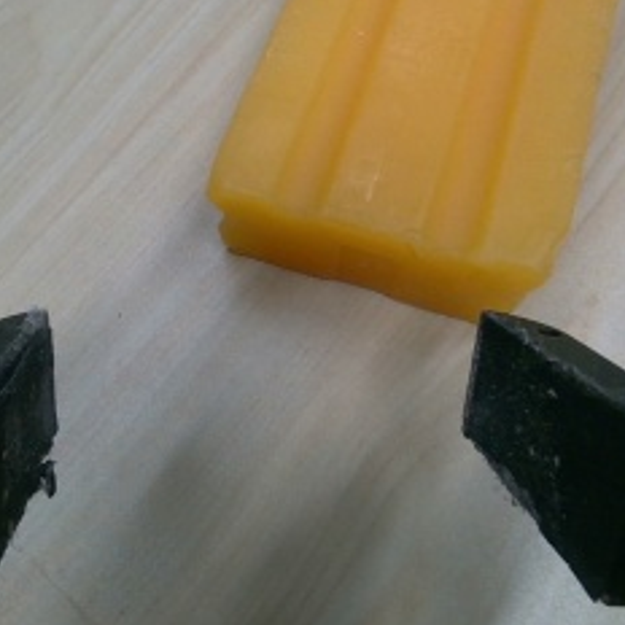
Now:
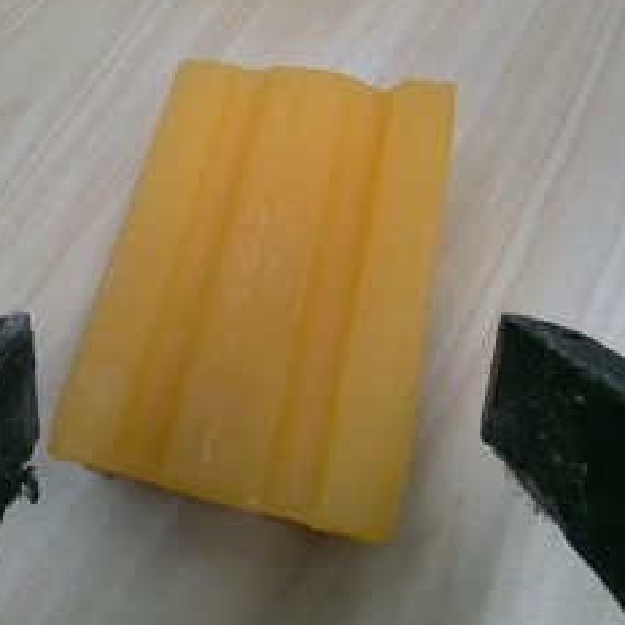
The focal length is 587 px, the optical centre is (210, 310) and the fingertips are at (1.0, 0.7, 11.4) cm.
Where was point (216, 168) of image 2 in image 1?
out of view
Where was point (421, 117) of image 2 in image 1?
out of view
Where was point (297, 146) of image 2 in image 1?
out of view
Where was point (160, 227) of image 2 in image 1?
[323, 5]
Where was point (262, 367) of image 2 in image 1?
[427, 124]
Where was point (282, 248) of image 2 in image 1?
[448, 25]
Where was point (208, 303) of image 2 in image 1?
[372, 69]
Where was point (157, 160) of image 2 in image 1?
out of view
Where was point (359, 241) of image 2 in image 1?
[529, 21]
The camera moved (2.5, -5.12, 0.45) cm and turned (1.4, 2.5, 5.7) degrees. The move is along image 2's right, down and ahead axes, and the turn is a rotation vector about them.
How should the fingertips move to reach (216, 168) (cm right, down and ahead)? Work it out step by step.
Same point in image 1: out of view, so can't triangulate
Depth: about 13.8 cm
Right of the camera = (x - centre x) * depth / focal length = (216 - 210) * 13.8 / 587 = 0.1 cm
Down from the camera = (y - centre y) * depth / focal length = (168 - 310) * 13.8 / 587 = -3.3 cm
Offset = (right, down, depth) - fingertips = (0.1, -3.3, 13.8) - (1.0, 0.7, 11.4) = (-0.9, -4.0, 2.4) cm
Between the fingers? no
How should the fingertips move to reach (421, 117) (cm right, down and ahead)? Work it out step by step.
Same point in image 1: out of view, so can't triangulate
Depth: about 13.7 cm
Right of the camera = (x - centre x) * depth / focal length = (421 - 210) * 13.7 / 587 = 4.9 cm
Down from the camera = (y - centre y) * depth / focal length = (117 - 310) * 13.7 / 587 = -4.5 cm
Offset = (right, down, depth) - fingertips = (4.9, -4.5, 13.7) - (1.0, 0.7, 11.4) = (3.9, -5.2, 2.3) cm
Between the fingers? no
